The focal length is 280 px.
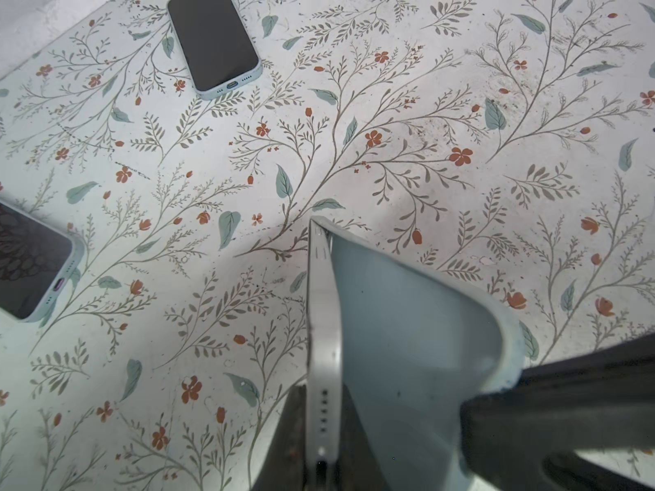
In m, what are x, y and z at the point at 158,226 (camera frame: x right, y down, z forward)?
(-0.153, -0.016, 0.244)

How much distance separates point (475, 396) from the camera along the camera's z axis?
74 millimetres

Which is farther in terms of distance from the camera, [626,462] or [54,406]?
[54,406]

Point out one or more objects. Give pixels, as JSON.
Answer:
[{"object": "phone", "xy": [323, 322]}]

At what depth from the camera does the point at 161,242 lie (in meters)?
0.240

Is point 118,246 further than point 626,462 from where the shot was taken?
Yes

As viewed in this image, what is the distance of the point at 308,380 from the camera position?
0.061m

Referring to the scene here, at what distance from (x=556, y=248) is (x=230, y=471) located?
0.278 meters

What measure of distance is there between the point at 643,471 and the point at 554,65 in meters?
0.294

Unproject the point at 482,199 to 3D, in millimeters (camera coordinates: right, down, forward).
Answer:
(125, -35, 228)

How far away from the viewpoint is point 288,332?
210 mm

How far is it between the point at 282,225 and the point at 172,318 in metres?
0.113

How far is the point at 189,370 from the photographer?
0.207m

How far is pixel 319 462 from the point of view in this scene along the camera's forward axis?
6.5 centimetres

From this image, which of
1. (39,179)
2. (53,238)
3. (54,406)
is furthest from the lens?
(39,179)

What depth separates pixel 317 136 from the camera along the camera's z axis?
0.258 metres

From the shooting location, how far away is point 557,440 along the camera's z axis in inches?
2.49
